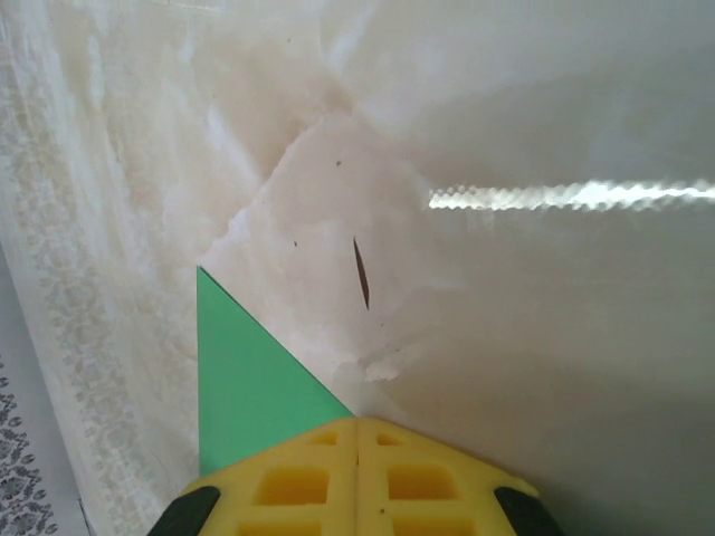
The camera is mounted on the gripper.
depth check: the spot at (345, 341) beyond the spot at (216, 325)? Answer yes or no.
No.

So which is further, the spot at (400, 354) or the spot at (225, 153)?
The spot at (225, 153).

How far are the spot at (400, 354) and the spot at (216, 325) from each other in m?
Approx. 0.075 meters.

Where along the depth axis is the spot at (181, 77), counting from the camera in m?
Approx. 0.114 meters.

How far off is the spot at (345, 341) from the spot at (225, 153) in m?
Approx. 0.055 meters.

